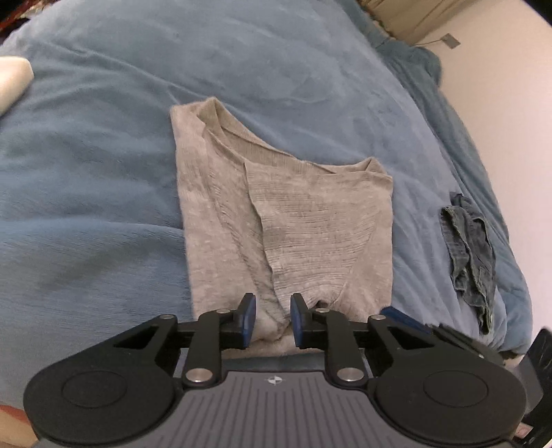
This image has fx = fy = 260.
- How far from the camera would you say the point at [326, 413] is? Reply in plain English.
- About 4.7 cm from the camera.
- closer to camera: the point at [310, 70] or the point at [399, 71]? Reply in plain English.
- That's the point at [310, 70].
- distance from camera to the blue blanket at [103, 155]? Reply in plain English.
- 16.6 cm or so.
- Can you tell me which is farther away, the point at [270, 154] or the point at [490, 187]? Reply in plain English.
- The point at [490, 187] lies farther out.
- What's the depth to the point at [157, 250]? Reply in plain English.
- Its depth is about 16.2 cm.
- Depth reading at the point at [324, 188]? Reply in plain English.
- Maybe 27.1 cm.
